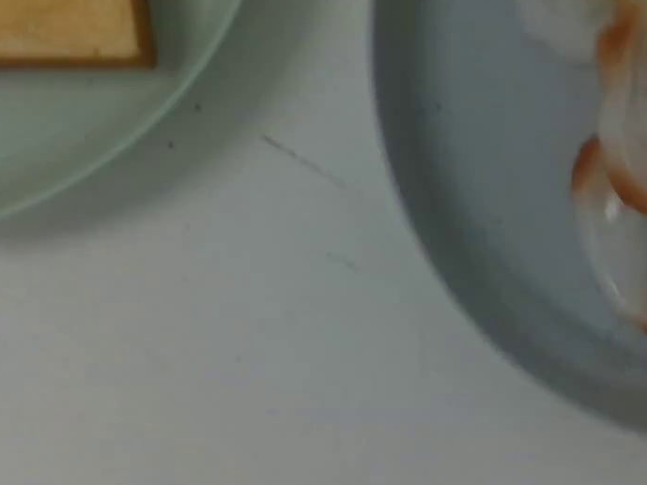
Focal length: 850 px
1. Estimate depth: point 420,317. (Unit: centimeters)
22.9 cm.
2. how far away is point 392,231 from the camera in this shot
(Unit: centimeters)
22.8 cm.
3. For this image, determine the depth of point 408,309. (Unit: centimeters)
22.8 cm.
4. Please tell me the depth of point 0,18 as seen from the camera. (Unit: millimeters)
205 mm.
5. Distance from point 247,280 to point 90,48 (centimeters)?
6.7 cm.
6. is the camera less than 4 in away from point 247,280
No.
